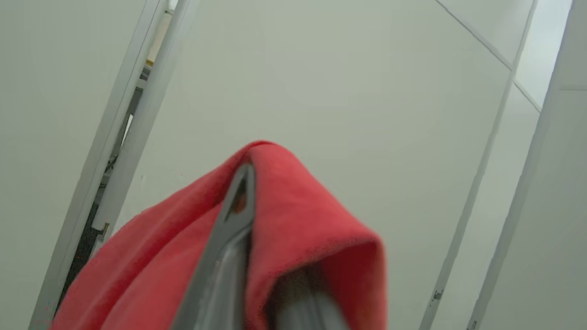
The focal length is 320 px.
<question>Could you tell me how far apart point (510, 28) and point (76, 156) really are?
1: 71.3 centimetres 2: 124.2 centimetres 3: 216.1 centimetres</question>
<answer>2</answer>
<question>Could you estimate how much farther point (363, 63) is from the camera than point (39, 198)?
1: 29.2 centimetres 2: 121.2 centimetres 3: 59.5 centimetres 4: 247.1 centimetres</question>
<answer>1</answer>
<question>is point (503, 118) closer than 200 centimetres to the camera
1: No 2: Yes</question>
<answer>2</answer>
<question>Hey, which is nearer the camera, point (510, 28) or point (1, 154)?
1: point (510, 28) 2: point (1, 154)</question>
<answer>2</answer>
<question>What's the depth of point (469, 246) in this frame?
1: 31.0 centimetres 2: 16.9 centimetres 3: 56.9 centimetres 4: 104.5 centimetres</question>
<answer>4</answer>
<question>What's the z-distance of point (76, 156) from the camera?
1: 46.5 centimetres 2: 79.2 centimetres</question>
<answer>1</answer>
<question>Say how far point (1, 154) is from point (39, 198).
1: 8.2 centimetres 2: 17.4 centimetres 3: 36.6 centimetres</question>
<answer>1</answer>
